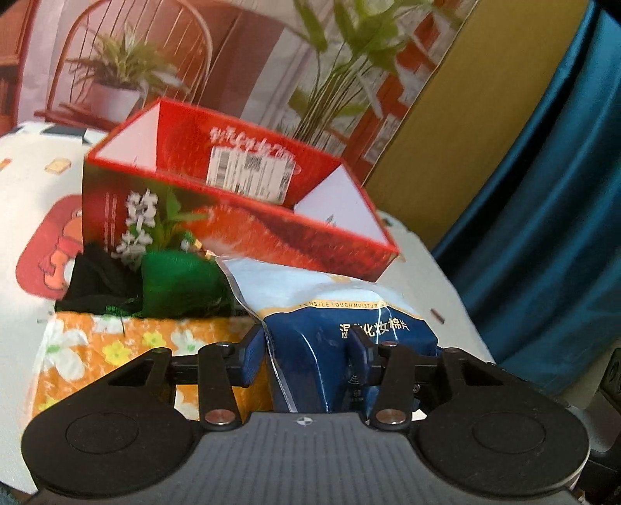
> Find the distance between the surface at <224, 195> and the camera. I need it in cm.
19.9 cm
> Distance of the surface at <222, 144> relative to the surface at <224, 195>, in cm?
22.3 cm
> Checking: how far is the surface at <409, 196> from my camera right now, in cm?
80.5 cm
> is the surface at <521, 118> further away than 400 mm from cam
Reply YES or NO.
YES
